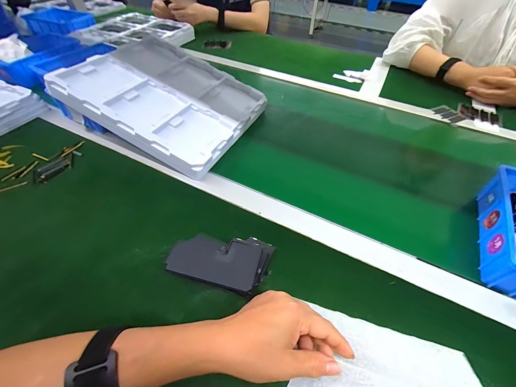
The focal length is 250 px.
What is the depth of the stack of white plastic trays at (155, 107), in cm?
50.4
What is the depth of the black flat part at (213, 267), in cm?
31.3
